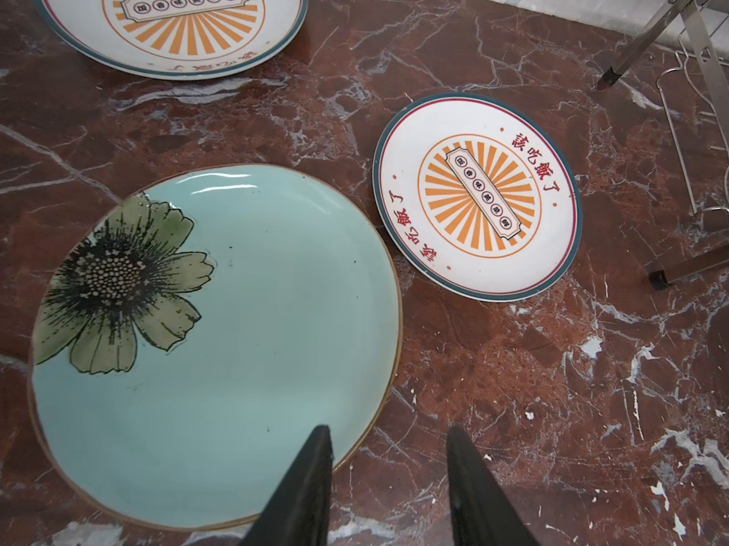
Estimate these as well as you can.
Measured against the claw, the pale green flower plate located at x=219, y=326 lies left.
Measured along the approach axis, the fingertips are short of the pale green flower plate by 3.7 in.
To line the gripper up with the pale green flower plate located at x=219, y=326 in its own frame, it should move 4.3 in left and 1.2 in down.
